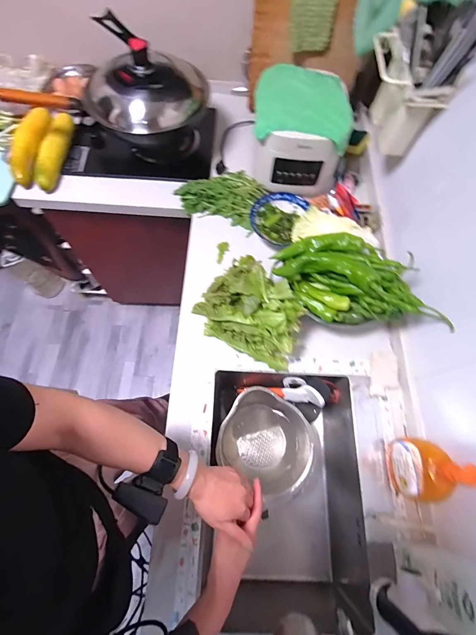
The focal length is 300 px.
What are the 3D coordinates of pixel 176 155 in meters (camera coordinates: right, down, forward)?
(-0.187, -0.498, 0.924)

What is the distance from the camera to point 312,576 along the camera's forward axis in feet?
2.24

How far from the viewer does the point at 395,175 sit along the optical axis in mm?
809

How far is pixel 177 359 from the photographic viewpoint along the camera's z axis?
27.67 inches

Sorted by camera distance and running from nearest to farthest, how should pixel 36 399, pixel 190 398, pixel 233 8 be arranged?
pixel 36 399 → pixel 190 398 → pixel 233 8

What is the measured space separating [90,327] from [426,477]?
144.6 centimetres

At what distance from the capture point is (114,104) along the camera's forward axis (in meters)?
0.75

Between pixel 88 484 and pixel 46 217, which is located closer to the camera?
pixel 88 484

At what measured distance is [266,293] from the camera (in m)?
0.61

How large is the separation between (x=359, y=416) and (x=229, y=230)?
0.57m

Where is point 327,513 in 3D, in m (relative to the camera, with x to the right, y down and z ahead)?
(0.213, 0.468, 0.719)

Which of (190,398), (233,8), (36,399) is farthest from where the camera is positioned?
(233,8)

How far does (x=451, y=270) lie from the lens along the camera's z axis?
81.8cm

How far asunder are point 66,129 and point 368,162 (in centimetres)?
90.4

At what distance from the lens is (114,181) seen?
87.4 cm

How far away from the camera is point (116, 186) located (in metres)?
0.87

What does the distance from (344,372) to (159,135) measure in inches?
28.21

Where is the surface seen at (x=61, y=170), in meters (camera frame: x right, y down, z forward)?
(-0.498, -0.414, 0.851)

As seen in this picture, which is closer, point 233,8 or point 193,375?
point 193,375

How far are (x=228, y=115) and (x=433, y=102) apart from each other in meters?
0.66

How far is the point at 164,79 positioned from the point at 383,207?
2.176 ft

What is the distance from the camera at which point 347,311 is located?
0.65 meters
